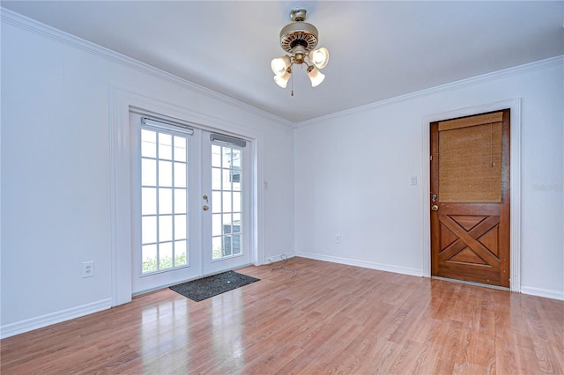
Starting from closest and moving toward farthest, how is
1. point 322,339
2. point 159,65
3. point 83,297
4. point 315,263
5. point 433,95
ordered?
point 322,339
point 83,297
point 159,65
point 433,95
point 315,263

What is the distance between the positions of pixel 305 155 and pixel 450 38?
279cm

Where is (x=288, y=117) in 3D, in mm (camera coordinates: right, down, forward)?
(116, -1235, 4559)

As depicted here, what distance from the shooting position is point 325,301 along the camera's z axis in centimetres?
266

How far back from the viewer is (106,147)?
8.19ft

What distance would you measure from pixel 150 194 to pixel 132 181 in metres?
0.24

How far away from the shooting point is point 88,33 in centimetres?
224

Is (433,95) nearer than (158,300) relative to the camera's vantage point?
No

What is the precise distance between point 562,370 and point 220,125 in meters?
3.80

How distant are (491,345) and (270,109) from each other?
12.2ft

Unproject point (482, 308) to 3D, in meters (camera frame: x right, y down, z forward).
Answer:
(1.89, 1.14, 2.44)

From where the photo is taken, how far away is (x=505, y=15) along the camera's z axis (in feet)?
6.58

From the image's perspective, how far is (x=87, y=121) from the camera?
2.38 m

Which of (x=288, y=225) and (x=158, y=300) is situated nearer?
(x=158, y=300)

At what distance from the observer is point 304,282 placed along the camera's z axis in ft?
10.8

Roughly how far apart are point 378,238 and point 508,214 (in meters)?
1.53

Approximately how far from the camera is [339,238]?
4258 millimetres

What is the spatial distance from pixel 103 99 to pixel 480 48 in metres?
3.65

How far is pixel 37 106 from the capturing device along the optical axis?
6.96ft

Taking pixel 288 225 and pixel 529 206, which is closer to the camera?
pixel 529 206

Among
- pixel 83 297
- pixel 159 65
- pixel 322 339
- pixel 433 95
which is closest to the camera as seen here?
pixel 322 339

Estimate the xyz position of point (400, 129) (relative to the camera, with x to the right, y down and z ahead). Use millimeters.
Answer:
(1682, -819, 3670)

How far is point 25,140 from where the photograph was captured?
2.06m
